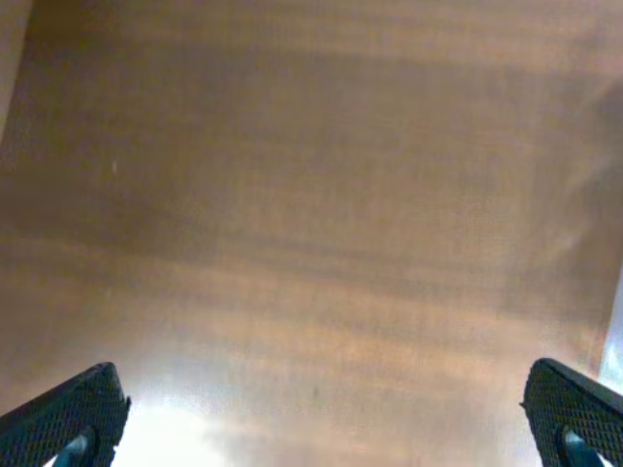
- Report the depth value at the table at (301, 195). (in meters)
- ~0.495 meters
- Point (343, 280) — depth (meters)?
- ~0.474 meters
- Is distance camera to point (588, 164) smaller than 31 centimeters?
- no
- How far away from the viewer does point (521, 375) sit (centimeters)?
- ~43.0 centimeters
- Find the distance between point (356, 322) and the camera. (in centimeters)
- ~46.7 centimeters
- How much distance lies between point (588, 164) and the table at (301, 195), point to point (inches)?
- ~12.5 inches
